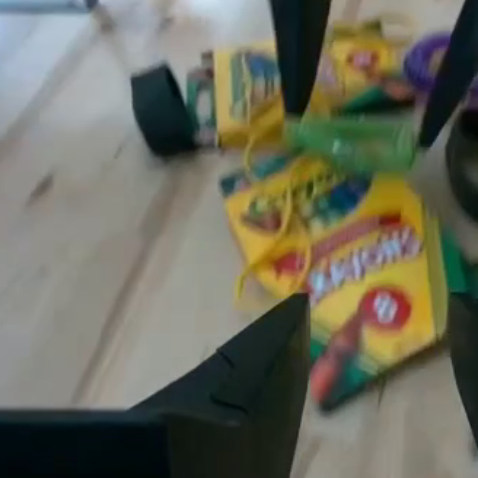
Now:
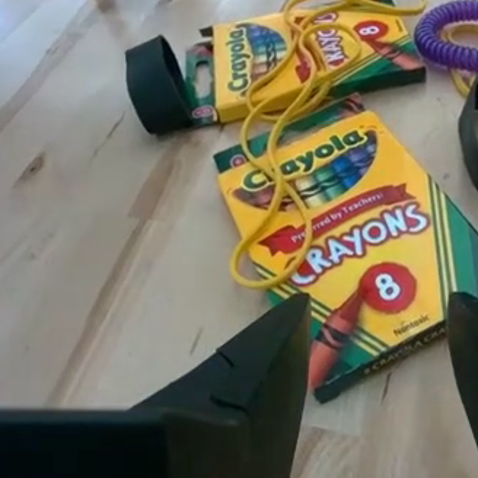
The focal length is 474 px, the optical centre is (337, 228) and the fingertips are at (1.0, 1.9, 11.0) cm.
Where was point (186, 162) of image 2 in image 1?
[191, 185]
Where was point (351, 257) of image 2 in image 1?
[351, 280]
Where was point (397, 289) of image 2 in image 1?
[392, 311]
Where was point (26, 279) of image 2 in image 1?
[40, 295]
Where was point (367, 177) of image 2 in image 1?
[365, 204]
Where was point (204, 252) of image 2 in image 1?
[211, 274]
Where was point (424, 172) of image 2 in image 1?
[417, 201]
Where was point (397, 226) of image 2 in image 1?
[393, 251]
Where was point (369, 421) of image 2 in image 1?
[366, 431]
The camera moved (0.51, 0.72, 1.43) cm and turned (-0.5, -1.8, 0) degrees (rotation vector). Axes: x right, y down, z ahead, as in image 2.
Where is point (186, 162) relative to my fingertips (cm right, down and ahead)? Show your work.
In image 1: (191, 185)
Lens distortion: small
Without the rotation = (191, 185) rotated by (0.5, 1.8, 0) degrees = (207, 181)
Shift in x = 207 - 186 = 21 px
Pixels from centre = 207 - 337 = -130 px
Depth = (focal length × move right - pixels from centre × move ahead) / shift = (474 × 0.51 - (-130) × 1.43) / 21 = (241.74 - (-185.9)) / 21 = 427.64 / 21 = 20.4 cm
Right of the camera = (x - centre x) × depth / focal length = (186 - 337) × 20.4 / 474 = -6.5 cm
Down from the camera = (y - centre y) × depth / focal length = (162 - 228) × 20.4 / 474 = -2.8 cm
Offset = (right, down, depth) - fingertips = (-6.5, -2.8, 20.4) - (1.0, 1.9, 11.0) = (-7.5, -4.7, 9.4) cm
Between the fingers? no
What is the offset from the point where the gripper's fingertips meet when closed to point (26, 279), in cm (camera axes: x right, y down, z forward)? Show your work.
In image 1: (40, 295)
Lens distortion: small
Without the rotation = (40, 295) rotated by (0.5, 1.8, 0) degrees = (61, 290)
Shift in x = 61 - 26 = 35 px
Pixels from centre = 61 - 337 = -276 px
Depth = (focal length × move right - pixels from centre × move ahead) / shift = (474 × 0.51 - (-276) × 1.43) / 35 = (241.74 - (-394.68)) / 35 = 636.42 / 35 = 18.2 cm
Right of the camera ≈ -12.1 cm
Down from the camera ≈ 2.0 cm
Offset = (right, down, depth) - fingertips = (-12.1, 2.0, 18.2) - (1.0, 1.9, 11.0) = (-13.1, 0.1, 7.2) cm
Between the fingers? no
